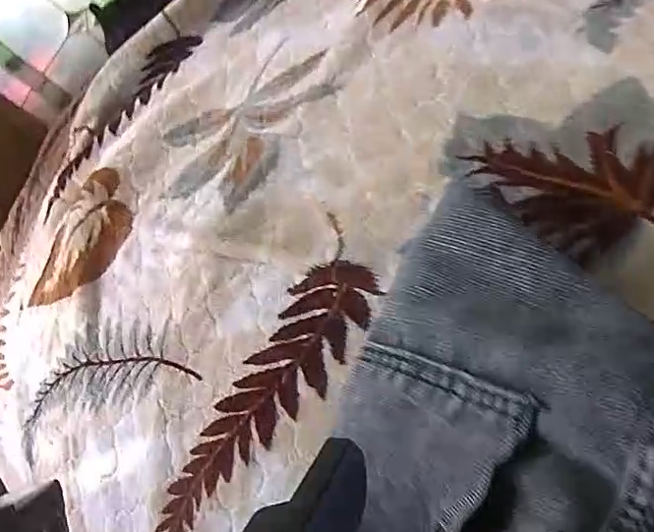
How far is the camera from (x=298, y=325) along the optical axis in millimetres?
324

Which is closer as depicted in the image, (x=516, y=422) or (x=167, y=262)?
(x=516, y=422)

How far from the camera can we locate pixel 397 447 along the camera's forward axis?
210mm

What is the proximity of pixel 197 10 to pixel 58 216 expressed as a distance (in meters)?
0.232

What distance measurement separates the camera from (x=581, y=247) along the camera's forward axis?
0.250m

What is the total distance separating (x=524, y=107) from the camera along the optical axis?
0.301 m

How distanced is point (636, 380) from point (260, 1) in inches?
18.66

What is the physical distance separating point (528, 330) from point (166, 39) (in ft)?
1.594

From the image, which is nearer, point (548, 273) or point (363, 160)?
point (548, 273)

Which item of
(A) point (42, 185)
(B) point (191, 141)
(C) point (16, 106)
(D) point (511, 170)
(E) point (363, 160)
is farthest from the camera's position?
(C) point (16, 106)

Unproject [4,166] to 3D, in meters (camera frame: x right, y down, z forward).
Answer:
(-0.564, -0.164, 0.919)

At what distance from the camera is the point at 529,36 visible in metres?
0.321

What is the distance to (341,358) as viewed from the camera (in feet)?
0.984

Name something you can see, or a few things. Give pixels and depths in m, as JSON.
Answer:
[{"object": "pants", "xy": [536, 382], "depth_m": 0.193}, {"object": "pocket", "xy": [447, 431], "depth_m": 0.203}]

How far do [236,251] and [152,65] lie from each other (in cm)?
30.0

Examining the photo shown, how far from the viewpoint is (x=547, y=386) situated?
189 mm

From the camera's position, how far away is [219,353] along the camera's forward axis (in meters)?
0.351

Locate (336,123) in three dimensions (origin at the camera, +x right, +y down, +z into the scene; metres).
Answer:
(0.004, -0.089, 0.376)
